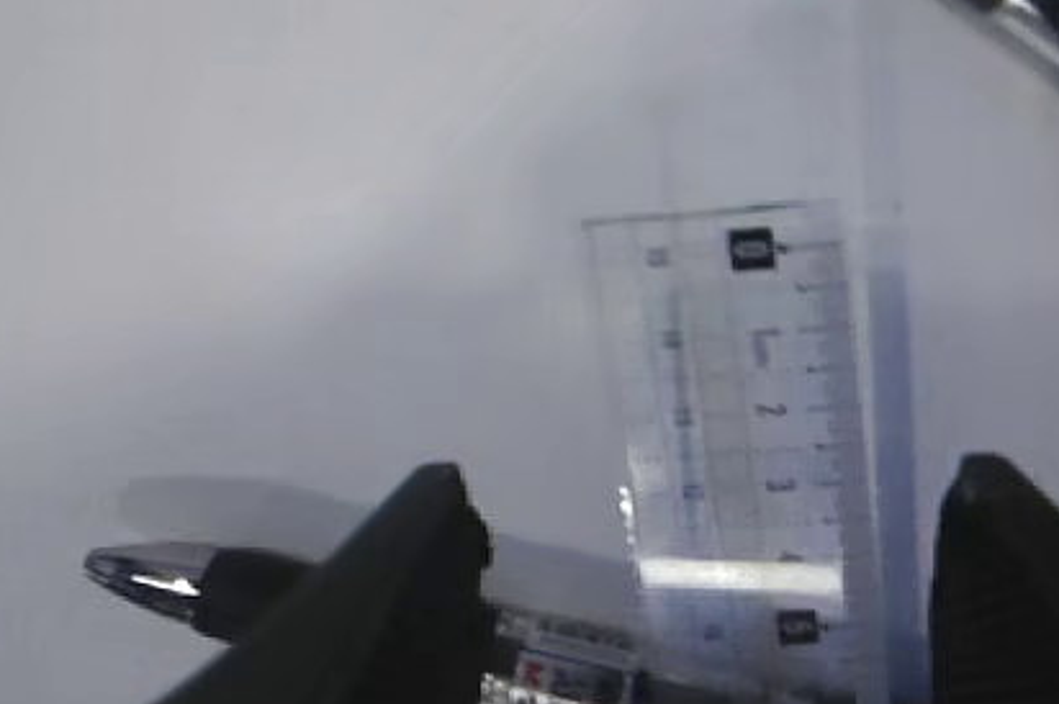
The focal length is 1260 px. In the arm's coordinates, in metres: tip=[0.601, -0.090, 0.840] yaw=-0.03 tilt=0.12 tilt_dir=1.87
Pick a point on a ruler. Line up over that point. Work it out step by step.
Ruler: pixel (751, 512)
Spot straight below the gripper: (702, 378)
Offset right in the picture ≈ 0.006 m
Offset up in the picture ≈ -0.019 m
Picture right, in the arm's axes = (cos(yaw), sin(yaw)) = (cos(-0.03), sin(-0.03)) = (1.000, -0.030)
Picture up, in the arm's axes = (-sin(yaw), cos(yaw)) = (0.030, 1.000)
Move = offset right × picture right + offset up × picture up = 0.006 × (1.000, -0.030) + (-0.019) × (0.030, 1.000) = (0.005, -0.019) m
Target = tip + move = (0.601, -0.090) + (0.005, -0.019) = (0.606, -0.109) m
Distance to move = √(0.005² + (-0.019)²) = 0.01965 m
Already lined up (within 0.02 m)? 0.01965 < 0.02, so yes
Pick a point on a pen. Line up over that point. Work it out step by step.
Pen: pixel (525, 664)
Spot straight below the gripper: (702, 378)
Offset right in the picture ≈ -0.024 m
Offset up in the picture ≈ -0.043 m
Picture right, in the arm's axes = (cos(yaw), sin(yaw)) = (cos(-0.03), sin(-0.03)) = (1.000, -0.030)
Picture up, in the arm's axes = (-sin(yaw), cos(yaw)) = (0.030, 1.000)
Move = offset right × picture right + offset up × picture up = -0.024 × (1.000, -0.030) + (-0.043) × (0.030, 1.000) = (-0.025, -0.042) m
Target = tip + move = (0.601, -0.090) + (-0.025, -0.042) = (0.576, -0.132) m
Distance to move = √((-0.025)² + (-0.042)²) = 0.049 m
Already lined up (within 0.02 m)? 0.049 ≥ 0.02, so no
